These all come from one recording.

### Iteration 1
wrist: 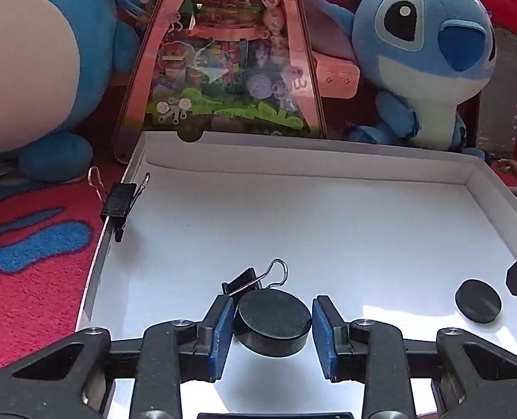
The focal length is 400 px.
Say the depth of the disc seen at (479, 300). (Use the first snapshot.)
22.6 cm
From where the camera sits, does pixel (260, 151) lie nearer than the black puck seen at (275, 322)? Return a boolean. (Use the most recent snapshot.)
false

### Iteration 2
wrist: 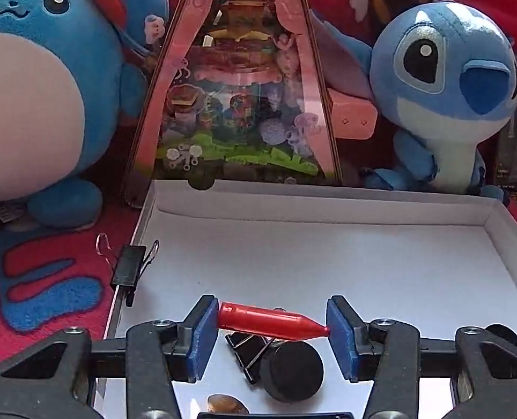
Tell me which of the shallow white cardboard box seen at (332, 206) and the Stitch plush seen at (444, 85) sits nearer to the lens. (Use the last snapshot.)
the Stitch plush
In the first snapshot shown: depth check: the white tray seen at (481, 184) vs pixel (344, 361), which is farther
the white tray seen at (481, 184)
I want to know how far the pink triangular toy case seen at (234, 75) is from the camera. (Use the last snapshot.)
27.6 cm
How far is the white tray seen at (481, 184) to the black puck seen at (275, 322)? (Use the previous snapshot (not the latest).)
27.0 cm
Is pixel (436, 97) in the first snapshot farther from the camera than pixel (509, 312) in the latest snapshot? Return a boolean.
true
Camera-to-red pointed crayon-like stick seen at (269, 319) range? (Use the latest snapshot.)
14.8 cm
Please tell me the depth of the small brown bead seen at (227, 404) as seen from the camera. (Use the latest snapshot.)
17.8 cm
